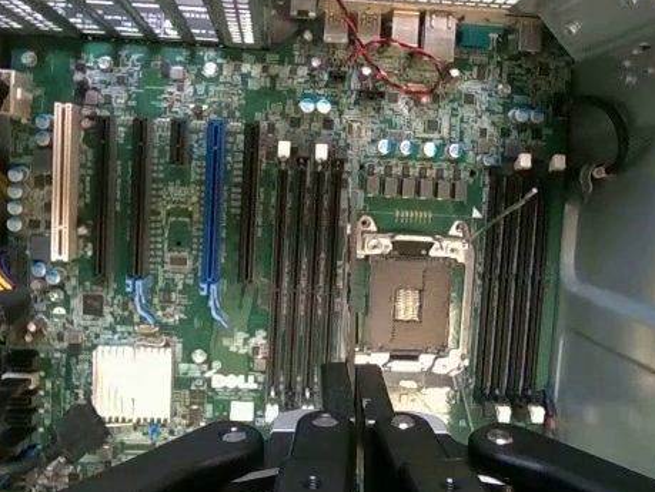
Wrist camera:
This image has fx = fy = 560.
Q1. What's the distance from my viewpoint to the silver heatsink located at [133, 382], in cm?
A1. ~32.0 cm.

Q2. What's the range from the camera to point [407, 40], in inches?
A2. ~11.5 in.

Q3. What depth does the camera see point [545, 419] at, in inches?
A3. ~13.5 in.

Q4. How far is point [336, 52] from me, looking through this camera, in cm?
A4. ~31.7 cm.

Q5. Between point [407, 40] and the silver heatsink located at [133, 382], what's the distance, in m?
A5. ~0.243 m.

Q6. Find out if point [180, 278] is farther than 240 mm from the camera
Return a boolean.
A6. True

